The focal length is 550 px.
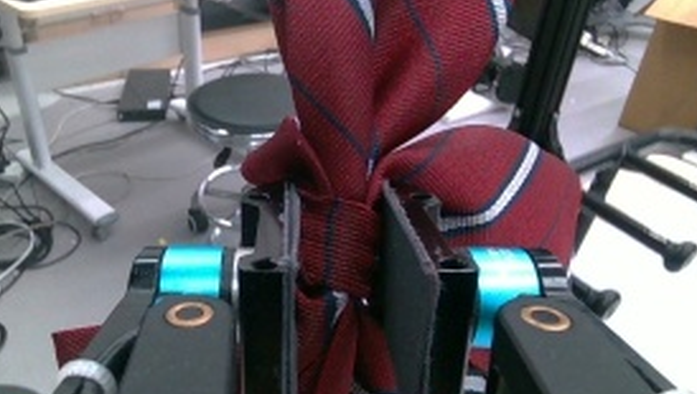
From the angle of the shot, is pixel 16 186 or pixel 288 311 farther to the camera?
pixel 16 186

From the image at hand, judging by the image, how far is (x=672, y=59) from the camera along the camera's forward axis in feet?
6.813

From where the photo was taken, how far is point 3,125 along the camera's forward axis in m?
1.898

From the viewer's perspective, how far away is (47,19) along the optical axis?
103.7 cm

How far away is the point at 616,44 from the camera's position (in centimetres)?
329.3

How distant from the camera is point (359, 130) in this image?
9.8 centimetres

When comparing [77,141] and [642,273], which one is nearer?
[642,273]

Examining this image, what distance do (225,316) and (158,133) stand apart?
81.02 inches

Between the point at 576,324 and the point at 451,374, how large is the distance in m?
0.019

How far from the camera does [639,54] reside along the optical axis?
320.5 cm

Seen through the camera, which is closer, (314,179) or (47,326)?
(314,179)

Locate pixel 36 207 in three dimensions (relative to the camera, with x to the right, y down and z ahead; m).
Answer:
(-0.918, 0.030, 1.529)

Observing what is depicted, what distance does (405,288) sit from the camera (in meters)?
0.084

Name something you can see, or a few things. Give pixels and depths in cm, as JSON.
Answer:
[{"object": "red striped necktie", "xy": [385, 64], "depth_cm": 10.1}]

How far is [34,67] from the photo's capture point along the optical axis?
147.4cm

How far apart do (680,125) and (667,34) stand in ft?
1.077

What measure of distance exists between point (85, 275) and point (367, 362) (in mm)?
1408

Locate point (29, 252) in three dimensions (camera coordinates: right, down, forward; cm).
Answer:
(-83.3, 14.6, 135.0)
